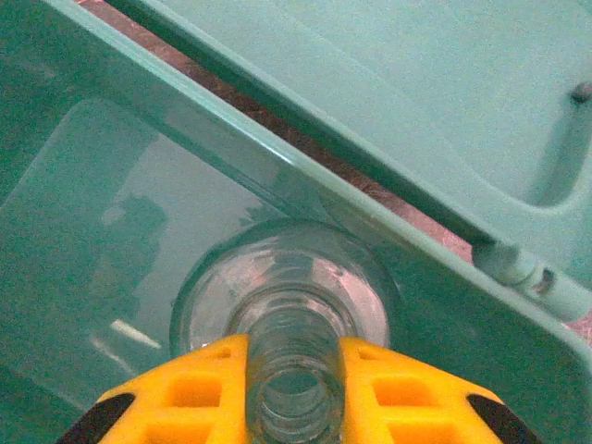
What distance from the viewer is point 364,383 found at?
67 millimetres

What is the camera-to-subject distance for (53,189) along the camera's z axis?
18.4 cm

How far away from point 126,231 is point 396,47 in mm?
153

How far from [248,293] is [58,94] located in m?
0.149

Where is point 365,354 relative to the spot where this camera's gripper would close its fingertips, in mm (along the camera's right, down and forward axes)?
(14, -5, -12)

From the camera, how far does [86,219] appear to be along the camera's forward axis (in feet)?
0.607

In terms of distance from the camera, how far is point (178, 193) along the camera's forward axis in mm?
188

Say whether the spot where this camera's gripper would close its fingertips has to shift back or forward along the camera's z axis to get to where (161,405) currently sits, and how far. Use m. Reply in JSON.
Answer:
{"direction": "back", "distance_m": 0.033}

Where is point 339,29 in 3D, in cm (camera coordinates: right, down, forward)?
(1.2, -6.0, 11.4)

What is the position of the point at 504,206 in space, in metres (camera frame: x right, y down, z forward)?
(0.057, -0.003, 0.100)

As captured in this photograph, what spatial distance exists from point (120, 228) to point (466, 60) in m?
0.172

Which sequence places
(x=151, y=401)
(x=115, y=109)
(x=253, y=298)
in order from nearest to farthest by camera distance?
(x=151, y=401), (x=253, y=298), (x=115, y=109)

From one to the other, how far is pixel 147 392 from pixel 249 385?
1.9 cm

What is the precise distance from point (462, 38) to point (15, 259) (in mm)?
225

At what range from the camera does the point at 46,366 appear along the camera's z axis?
0.184 metres

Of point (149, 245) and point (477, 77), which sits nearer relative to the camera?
point (477, 77)

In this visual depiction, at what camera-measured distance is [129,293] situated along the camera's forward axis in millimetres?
187

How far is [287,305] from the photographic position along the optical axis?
96 millimetres

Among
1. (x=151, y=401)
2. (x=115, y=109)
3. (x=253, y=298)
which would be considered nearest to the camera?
(x=151, y=401)

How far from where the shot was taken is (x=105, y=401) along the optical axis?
6.1cm

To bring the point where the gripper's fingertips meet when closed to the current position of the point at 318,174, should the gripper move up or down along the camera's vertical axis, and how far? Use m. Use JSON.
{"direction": "up", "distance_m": 0.044}

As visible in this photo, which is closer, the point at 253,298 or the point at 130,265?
the point at 253,298

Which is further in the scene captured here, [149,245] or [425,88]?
[149,245]

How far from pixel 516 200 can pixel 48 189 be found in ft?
0.682

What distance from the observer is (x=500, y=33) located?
0.123 metres

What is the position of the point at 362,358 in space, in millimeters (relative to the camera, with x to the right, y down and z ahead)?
(14, 31, 80)

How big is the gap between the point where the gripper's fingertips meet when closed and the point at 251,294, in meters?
0.021
